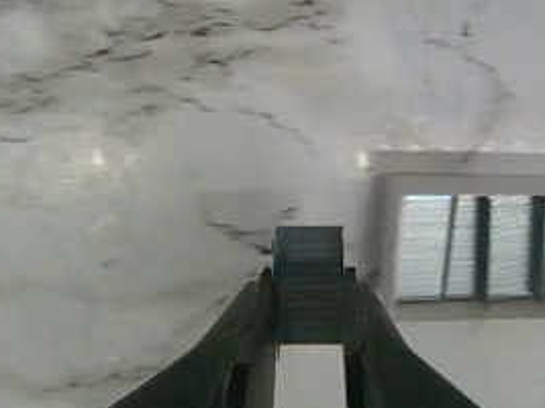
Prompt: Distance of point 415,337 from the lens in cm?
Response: 18.9 cm

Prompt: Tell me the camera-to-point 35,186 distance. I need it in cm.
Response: 16.9 cm

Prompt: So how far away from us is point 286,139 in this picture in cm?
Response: 16.9 cm

